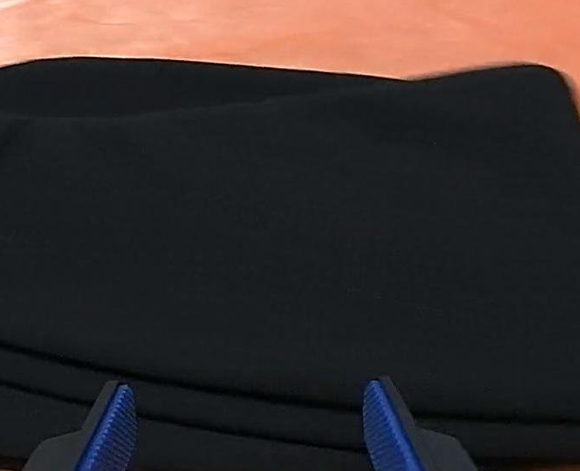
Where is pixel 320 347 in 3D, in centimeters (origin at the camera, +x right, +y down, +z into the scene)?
(1.1, 3.9, 18.2)

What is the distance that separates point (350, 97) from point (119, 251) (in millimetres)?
128

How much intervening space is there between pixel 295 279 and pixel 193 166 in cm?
7.3

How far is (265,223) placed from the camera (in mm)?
211

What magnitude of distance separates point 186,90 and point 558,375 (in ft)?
0.71

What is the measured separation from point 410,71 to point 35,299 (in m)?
0.23

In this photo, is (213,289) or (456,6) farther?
(456,6)

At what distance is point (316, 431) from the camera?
0.17 m

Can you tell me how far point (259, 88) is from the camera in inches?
10.24

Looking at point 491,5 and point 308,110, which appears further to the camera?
point 491,5

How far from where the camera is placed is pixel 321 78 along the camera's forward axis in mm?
260

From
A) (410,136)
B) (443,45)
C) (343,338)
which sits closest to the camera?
(343,338)

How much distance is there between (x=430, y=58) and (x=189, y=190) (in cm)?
16.3

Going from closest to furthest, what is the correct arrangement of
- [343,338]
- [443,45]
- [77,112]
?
[343,338] < [77,112] < [443,45]

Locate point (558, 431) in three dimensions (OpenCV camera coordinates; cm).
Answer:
(9.1, 6.5, 15.4)

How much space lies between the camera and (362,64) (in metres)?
0.29

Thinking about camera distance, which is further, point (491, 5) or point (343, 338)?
point (491, 5)

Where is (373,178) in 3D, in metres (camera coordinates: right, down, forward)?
(0.035, -0.024, 0.221)

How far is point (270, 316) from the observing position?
7.48 inches

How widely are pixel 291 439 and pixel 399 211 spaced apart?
9.7 cm

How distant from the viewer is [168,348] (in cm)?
18.7

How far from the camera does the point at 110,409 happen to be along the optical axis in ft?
0.33

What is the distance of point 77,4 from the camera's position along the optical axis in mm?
374
